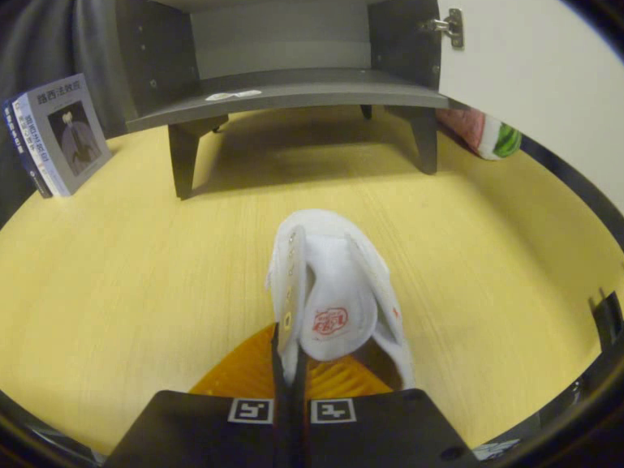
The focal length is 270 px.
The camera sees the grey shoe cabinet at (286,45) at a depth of 36cm.
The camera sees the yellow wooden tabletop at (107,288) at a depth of 20cm.
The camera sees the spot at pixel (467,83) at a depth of 19cm.
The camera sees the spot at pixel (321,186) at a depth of 31cm.
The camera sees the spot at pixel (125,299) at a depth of 19cm.
